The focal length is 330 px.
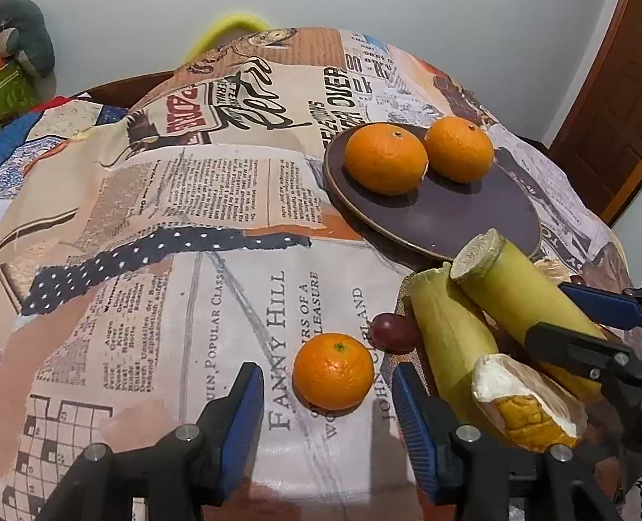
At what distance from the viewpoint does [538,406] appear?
0.08 metres

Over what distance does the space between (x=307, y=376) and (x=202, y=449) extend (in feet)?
0.20

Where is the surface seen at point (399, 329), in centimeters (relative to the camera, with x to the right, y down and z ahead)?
(3.9, 3.4, 15.7)

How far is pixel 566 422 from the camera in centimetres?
8.9

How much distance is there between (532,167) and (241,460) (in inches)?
18.55

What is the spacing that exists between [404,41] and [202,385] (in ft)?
5.61

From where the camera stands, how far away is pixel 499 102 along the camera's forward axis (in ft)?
5.48

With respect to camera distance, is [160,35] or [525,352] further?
[160,35]

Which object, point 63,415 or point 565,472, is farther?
point 63,415

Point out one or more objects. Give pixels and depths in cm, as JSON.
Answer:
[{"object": "desk", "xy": [143, 275], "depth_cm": 15.7}]

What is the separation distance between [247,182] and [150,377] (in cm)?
15.2

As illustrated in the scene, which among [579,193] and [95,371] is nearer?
[95,371]

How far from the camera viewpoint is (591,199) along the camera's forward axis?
158.1 cm

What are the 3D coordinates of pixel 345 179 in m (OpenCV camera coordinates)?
(0.019, -0.062, 0.242)

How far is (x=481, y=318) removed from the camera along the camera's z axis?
0.481ft

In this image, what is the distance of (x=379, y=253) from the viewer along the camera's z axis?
20.9 centimetres

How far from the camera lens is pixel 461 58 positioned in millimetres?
1410

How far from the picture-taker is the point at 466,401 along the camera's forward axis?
0.395ft
